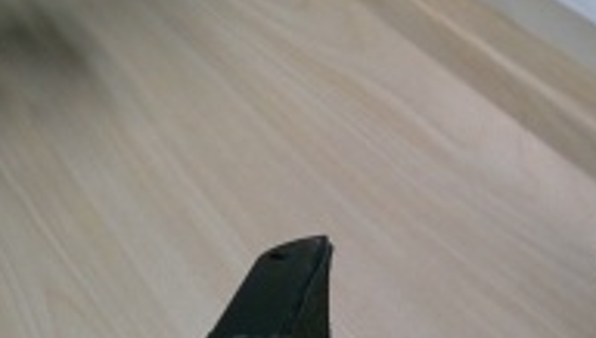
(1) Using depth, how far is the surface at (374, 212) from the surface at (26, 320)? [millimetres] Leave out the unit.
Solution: 162
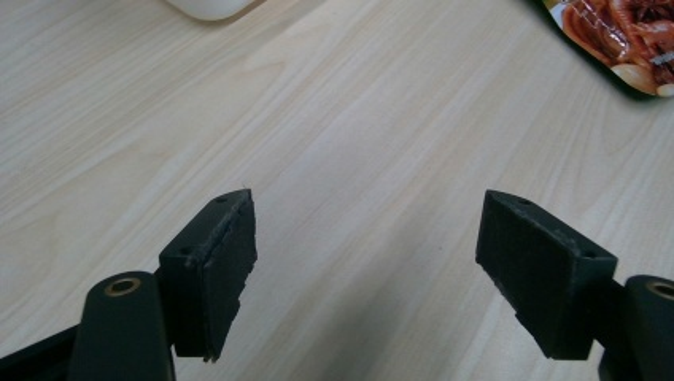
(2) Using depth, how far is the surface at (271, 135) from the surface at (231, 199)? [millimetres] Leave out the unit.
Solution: 86
